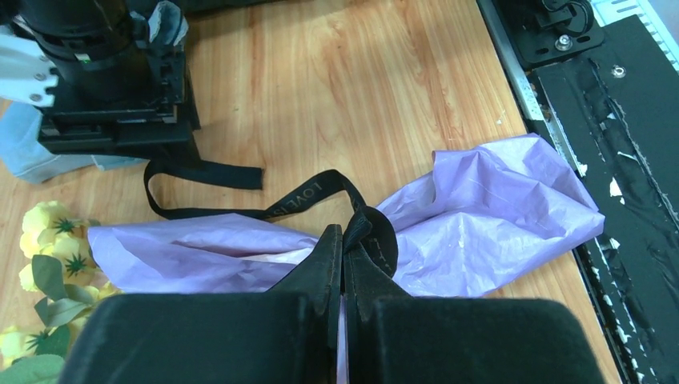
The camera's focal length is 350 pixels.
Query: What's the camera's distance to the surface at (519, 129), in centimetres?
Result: About 30.2 centimetres.
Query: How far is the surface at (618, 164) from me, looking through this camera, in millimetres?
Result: About 272 millimetres.
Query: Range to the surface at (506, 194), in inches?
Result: About 10.0 inches.
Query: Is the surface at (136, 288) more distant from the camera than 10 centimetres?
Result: Yes.
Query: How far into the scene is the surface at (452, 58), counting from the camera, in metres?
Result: About 0.344 metres.
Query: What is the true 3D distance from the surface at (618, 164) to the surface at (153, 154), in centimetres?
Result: About 38.5 centimetres.
